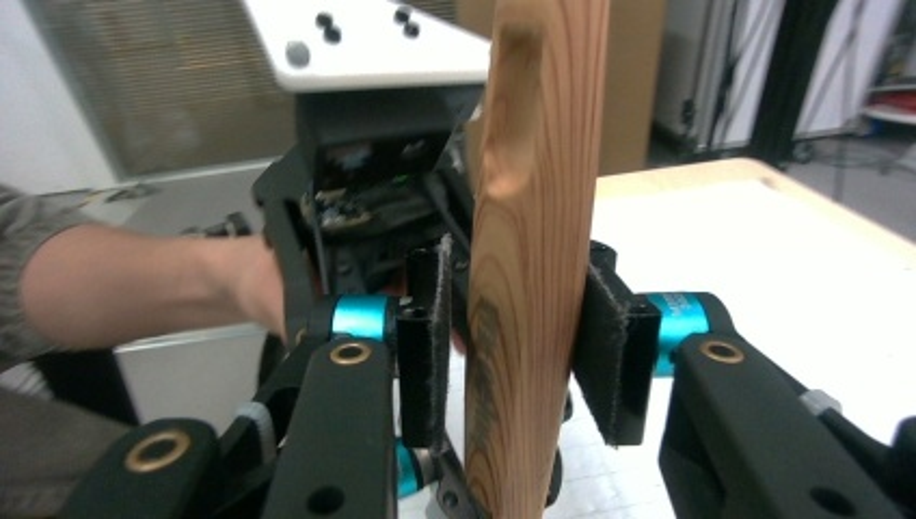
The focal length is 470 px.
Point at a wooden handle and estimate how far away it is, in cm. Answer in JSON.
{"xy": [545, 91], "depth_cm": 7.0}
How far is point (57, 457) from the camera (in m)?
0.313
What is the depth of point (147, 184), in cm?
251.9
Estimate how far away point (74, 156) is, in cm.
238.0
